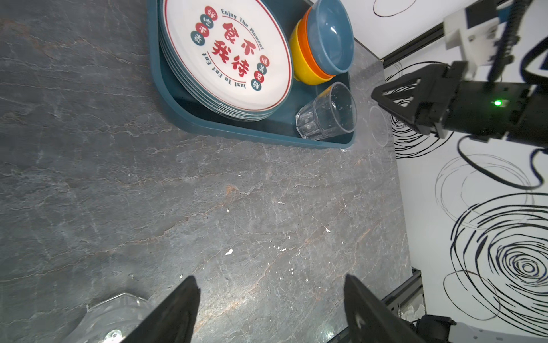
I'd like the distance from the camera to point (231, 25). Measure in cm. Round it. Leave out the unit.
29

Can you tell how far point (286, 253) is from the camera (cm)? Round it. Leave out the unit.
33

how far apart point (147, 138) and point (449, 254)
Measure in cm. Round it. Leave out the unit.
84

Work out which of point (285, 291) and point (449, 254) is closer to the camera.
point (285, 291)

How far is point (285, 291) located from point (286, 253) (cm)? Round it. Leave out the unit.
6

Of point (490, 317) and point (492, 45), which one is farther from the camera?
point (490, 317)

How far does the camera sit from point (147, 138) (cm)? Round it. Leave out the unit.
23

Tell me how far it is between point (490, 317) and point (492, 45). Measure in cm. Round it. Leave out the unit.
69

